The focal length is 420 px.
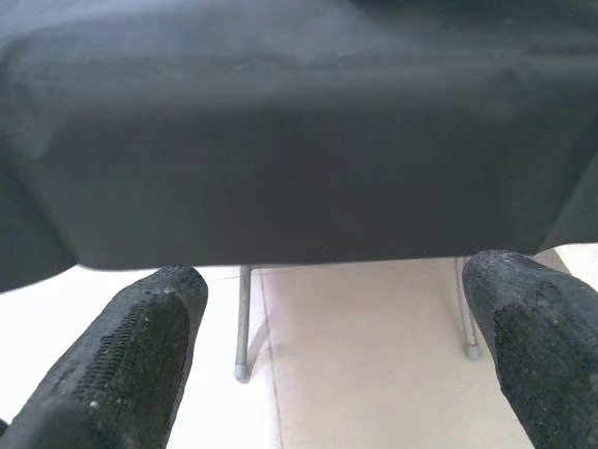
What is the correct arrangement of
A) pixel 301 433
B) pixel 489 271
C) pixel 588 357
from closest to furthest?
1. pixel 588 357
2. pixel 489 271
3. pixel 301 433

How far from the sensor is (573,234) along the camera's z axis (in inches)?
9.70

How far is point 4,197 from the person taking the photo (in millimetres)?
217

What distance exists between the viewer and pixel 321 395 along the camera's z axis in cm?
92.9

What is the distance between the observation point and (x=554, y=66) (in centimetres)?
17.7

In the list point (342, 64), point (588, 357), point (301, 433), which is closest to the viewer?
point (588, 357)

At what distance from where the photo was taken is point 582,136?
195mm

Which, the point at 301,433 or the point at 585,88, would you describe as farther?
the point at 301,433

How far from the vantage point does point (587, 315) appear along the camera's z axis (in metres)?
0.065

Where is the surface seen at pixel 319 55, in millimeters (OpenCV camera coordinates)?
(9, -73, 181)

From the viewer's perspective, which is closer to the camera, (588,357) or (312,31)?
(588,357)

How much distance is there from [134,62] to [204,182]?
6.2 centimetres

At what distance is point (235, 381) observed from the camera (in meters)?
0.950

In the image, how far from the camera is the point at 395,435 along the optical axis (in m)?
0.868

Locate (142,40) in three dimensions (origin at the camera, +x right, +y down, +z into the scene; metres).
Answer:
(-0.070, -0.082, 0.189)

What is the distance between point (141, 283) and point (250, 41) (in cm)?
13.8

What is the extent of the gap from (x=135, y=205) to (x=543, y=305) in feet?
0.653

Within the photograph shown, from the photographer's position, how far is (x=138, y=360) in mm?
67

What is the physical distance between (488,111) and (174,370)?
0.173 meters

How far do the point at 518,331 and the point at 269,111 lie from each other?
0.469 ft

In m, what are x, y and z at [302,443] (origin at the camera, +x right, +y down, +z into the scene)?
(0.006, 0.453, 0.855)

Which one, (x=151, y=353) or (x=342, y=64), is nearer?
(x=151, y=353)

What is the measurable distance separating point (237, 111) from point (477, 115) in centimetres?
10.9
